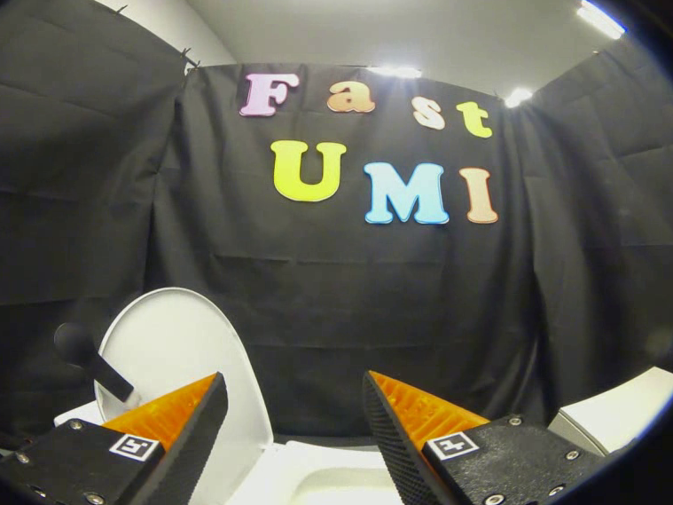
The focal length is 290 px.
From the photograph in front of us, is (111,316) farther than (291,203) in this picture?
No

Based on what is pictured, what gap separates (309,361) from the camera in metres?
1.07

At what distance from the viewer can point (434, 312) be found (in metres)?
1.15

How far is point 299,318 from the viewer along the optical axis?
1.09 metres

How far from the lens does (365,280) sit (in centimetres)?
113.8

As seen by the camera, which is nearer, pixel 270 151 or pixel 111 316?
pixel 111 316

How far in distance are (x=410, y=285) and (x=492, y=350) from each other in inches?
22.57

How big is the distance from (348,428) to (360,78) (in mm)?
1943

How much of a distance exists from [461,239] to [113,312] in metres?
1.43

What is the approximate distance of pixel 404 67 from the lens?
2.11 m

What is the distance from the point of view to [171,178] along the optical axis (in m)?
1.03

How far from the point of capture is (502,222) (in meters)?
1.22

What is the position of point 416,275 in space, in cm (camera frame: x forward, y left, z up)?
(116.3, -33.0, -10.7)

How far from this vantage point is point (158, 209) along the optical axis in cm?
99.8

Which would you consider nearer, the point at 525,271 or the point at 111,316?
the point at 111,316

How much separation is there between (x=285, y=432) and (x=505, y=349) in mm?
1080

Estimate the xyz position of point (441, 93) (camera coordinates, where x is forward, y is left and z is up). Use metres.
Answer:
(1.314, -0.608, 1.000)

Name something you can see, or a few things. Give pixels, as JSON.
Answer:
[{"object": "white seat", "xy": [276, 492]}, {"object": "toilet lid", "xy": [178, 350]}, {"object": "short dark stem", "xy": [89, 360]}]
